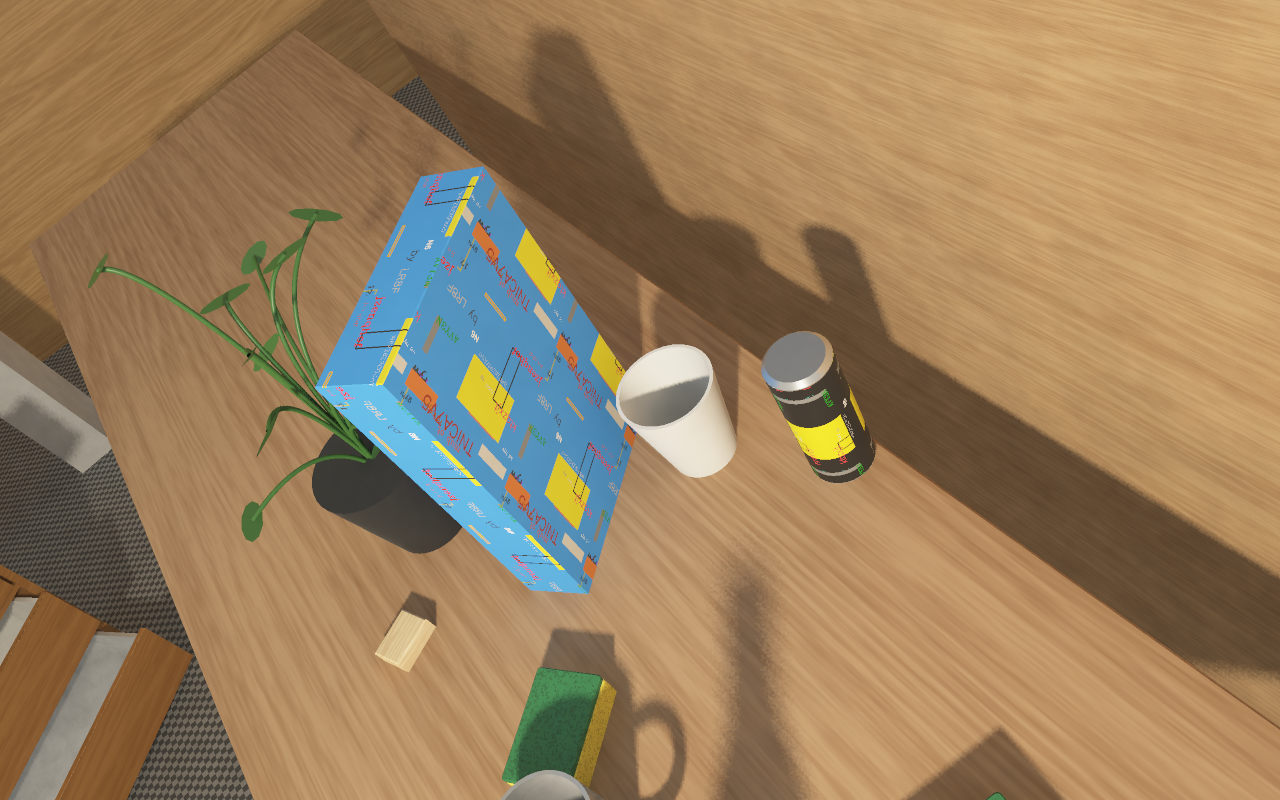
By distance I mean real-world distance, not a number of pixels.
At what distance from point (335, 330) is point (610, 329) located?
0.382 metres

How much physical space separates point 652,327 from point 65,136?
245.8 centimetres

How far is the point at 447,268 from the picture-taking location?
71.4 cm

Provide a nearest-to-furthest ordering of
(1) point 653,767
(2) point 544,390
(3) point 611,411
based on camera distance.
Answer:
1. (1) point 653,767
2. (2) point 544,390
3. (3) point 611,411

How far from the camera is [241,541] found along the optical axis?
108.2cm

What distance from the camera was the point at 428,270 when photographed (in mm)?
705

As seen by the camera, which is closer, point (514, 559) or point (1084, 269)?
point (1084, 269)

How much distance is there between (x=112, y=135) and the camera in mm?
2871

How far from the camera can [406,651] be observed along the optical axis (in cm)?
88.6

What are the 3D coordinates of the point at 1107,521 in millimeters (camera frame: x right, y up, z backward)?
(421, -109, -946)

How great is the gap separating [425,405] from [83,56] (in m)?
2.590

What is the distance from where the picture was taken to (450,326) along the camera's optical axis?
2.345ft

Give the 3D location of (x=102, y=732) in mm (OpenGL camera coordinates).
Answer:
(-976, -604, -1908)

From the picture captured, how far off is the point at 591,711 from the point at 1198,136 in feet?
1.754

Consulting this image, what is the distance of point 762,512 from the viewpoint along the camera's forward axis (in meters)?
0.842

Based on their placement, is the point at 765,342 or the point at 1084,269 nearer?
the point at 1084,269

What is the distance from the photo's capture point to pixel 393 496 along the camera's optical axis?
88.0cm
